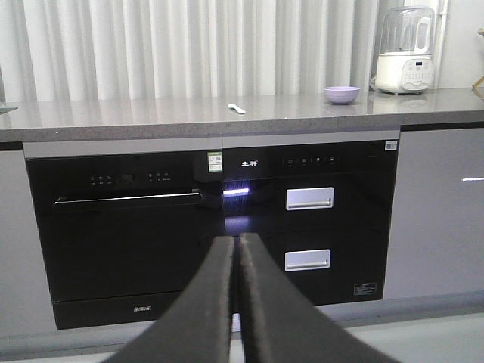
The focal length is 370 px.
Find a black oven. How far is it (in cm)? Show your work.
Location: (128, 223)
Opposite edges: (41, 244), (223, 234)
Span in pixels = √((223 - 41)² + (244 - 234)²) = 182 px
Physical span ≈ 57.3 cm
Distance = focal length × physical span / span in pixels = 370 × 57.3 / 182 = 116.5 cm
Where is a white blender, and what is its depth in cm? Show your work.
Location: (404, 67)
Opposite edges: (380, 49), (431, 50)
Span in pixels = √((431 - 380)² + (50 - 49)²) = 51 px
Physical span ≈ 22.5 cm
Distance = focal length × physical span / span in pixels = 370 × 22.5 / 51 = 163.2 cm
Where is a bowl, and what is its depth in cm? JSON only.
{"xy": [343, 94], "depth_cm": 136.9}
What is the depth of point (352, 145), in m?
1.234
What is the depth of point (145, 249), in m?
1.242
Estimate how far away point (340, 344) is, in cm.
6.4
